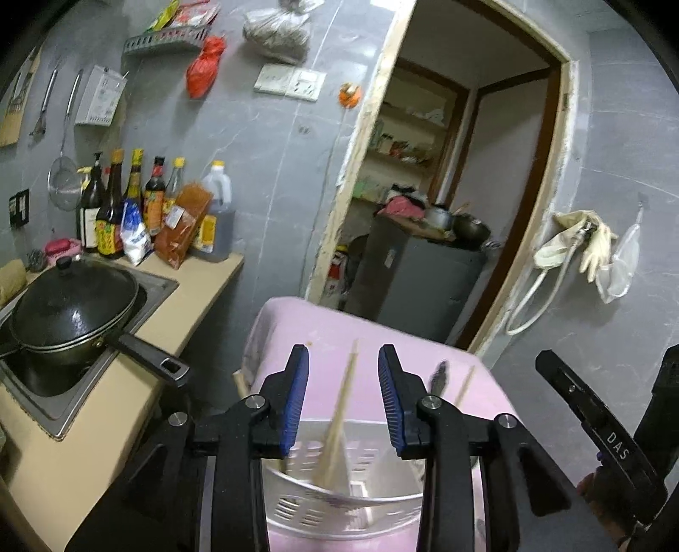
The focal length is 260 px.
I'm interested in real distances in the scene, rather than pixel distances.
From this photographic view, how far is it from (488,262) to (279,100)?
1199mm

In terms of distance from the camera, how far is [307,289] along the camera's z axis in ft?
2.584

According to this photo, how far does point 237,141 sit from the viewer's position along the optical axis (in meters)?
0.573

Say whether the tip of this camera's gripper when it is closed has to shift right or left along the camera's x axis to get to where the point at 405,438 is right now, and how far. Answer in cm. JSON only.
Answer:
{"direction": "right", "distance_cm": 1.9}

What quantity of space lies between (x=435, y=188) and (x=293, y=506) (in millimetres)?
2056

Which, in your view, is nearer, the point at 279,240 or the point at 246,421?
the point at 246,421

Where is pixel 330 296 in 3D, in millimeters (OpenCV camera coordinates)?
(-74, 68, 1808)

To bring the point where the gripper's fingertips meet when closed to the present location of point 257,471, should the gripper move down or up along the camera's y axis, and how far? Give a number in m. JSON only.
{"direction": "down", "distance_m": 0.017}

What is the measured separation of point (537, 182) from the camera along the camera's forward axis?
738 mm

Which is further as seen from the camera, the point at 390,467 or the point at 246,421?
the point at 390,467

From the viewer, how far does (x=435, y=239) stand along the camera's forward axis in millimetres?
1152

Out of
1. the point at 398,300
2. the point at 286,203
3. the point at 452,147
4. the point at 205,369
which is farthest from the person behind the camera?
the point at 452,147

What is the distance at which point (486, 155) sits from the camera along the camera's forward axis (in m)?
1.331

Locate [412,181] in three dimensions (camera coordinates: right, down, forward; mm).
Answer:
(578, -848, 1932)

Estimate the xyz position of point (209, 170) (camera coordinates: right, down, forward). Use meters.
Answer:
(-0.330, -0.291, 0.550)

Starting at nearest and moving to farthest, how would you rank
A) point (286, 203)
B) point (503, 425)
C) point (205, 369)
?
point (503, 425) < point (286, 203) < point (205, 369)

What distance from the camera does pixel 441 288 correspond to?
1.249 metres

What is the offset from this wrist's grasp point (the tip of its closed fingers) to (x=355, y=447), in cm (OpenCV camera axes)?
(1.4, 11.2, 7.6)

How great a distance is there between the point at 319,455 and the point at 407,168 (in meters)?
2.085

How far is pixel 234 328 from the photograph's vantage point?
2.684ft

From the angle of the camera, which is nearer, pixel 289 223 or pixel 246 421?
pixel 246 421

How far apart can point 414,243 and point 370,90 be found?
0.704 meters

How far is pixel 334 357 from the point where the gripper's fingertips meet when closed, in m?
0.310

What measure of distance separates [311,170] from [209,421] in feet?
2.176

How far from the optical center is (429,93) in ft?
5.234

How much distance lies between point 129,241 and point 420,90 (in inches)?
85.52

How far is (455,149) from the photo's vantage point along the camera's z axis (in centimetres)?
166.4
